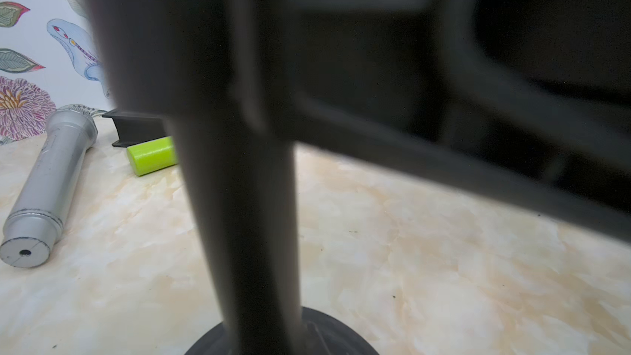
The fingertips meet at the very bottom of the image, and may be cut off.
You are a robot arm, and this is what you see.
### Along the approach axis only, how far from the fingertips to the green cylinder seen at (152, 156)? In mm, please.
199 millimetres.

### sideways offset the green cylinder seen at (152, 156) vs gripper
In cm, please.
Left by 13.7 centimetres.

